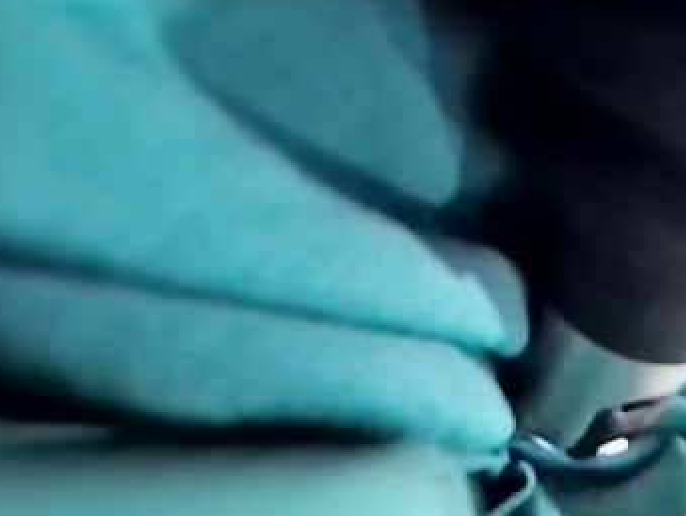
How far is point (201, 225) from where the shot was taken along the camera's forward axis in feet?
0.292

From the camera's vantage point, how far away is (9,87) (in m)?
0.070

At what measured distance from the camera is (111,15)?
3.32 inches

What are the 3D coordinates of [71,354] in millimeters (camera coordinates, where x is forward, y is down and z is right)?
(87, 13, -35)

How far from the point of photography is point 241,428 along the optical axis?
0.100 m

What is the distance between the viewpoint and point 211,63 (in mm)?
92

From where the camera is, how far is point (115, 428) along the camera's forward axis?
0.092 m

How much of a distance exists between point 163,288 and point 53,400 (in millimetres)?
20

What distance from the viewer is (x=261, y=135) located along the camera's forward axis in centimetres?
9.4

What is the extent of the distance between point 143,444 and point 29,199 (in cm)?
4.2

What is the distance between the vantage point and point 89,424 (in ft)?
0.300

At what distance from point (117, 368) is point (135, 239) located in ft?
0.062

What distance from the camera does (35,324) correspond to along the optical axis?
8.5cm

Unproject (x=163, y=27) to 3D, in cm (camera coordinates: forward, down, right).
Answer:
(8.9, -3.1, -2.4)

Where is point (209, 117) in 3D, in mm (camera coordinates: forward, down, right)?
(90, -19, -18)
